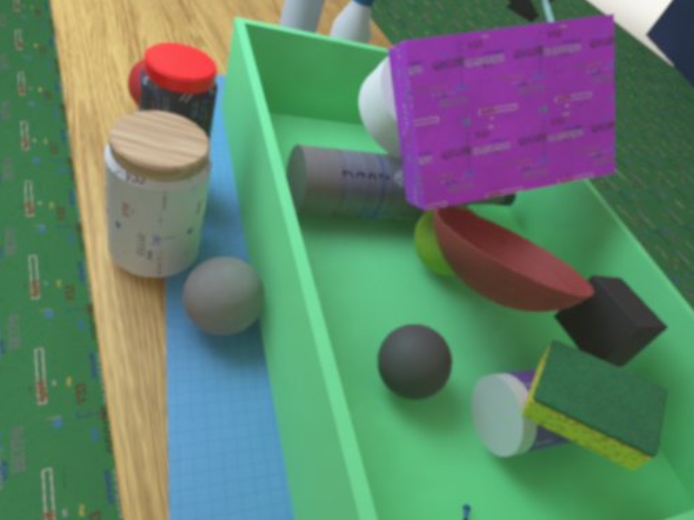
How far apart, point to point, are the bottle at 355,184 and the bowl at 512,254, in inches? Reply in plain English.
Answer: As the crow flies, the bottle at 355,184 to the bowl at 512,254 is 7.2 inches.
Which has more distance from the camera: the jar at 155,192 or the bowl at 512,254? Reply in plain English.
Answer: For the bowl at 512,254 versus the jar at 155,192, the deeper object is the bowl.
From the camera, how far is the surface at 522,104, in inches? Reply in plain English.
Answer: From the lens, the surface at 522,104 is about 18.6 inches away.
Is the distance from the camera to the sponge at 596,406 smaller than the distance from the camera to the bottle at 355,184? Yes or no?
Answer: Yes.
